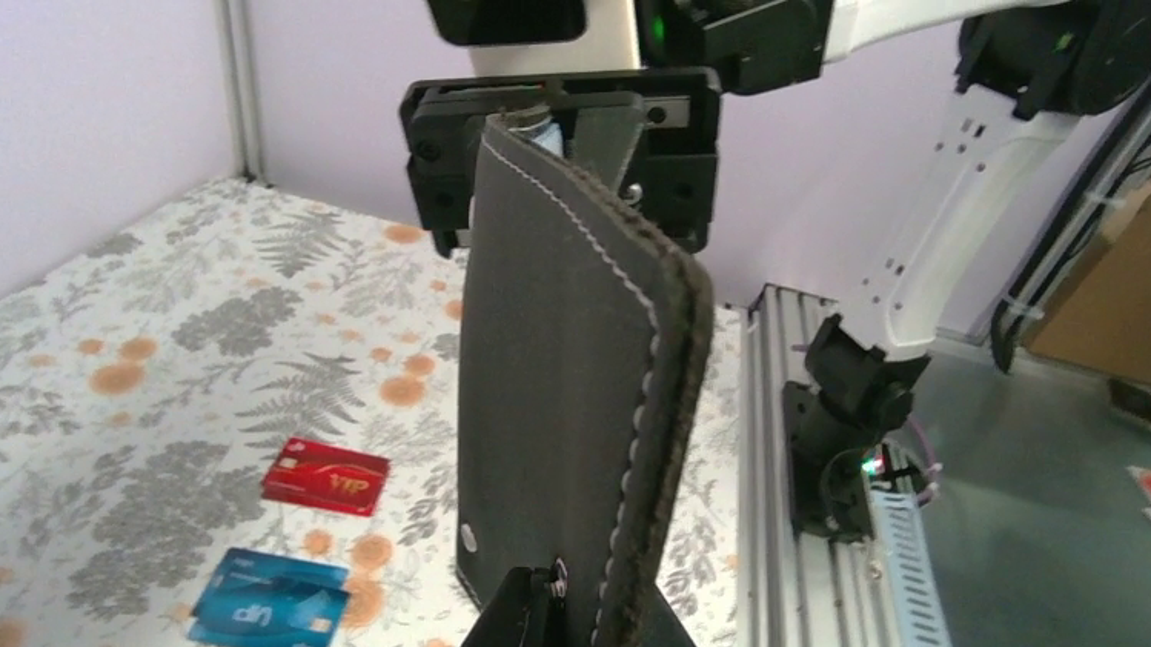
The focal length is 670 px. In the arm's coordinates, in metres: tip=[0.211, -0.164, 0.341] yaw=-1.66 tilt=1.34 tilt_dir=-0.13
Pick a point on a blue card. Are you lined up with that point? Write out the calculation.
Blue card: at (265, 615)
Going straight down, the gripper lands at: (581, 607)
Error right in the picture: about -0.153 m
Error up in the picture: about 0.183 m
Picture right, in the arm's axes = (cos(yaw), sin(yaw)) = (cos(-1.66), sin(-1.66)) = (-0.089, -0.996)
Picture up, in the arm's axes = (-sin(yaw), cos(yaw)) = (0.996, -0.089)
Move = error right * picture right + error up * picture up = -0.153 * (-0.089, -0.996) + 0.183 * (0.996, -0.089) = (0.196, 0.136) m
Goal = tip + move = (0.211, -0.164) + (0.196, 0.136) = (0.407, -0.028) m
Distance to move = sqrt(0.196^2 + 0.136^2) = 0.239 m
Lined up (within 0.02 m)? 0.239 >= 0.02, so no
